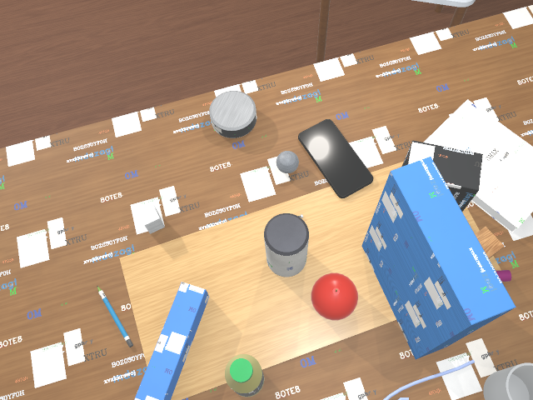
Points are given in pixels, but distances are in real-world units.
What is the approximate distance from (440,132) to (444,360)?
1.270 ft

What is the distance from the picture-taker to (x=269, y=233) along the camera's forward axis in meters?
0.797

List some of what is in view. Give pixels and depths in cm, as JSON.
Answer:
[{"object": "bottle", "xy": [244, 375], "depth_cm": 71.8}]

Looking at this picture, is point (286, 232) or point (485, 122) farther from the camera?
point (485, 122)

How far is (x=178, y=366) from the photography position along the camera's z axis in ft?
2.671

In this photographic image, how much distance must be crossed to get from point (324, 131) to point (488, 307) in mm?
490

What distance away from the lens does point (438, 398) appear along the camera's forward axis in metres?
0.815

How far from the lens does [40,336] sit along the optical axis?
2.865ft

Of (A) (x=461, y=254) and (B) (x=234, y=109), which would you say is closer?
(A) (x=461, y=254)

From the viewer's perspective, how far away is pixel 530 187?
919 millimetres

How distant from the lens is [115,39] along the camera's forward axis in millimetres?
2040

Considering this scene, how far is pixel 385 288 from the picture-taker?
863 mm

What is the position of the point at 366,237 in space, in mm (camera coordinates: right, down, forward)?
(158, 60, 863)

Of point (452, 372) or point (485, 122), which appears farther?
point (485, 122)

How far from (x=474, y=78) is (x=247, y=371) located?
69.5 cm

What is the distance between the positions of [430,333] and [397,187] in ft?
0.693

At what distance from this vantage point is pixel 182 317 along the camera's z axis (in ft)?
2.721

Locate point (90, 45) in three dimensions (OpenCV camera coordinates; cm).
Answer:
(-65.4, -57.3, 203.3)
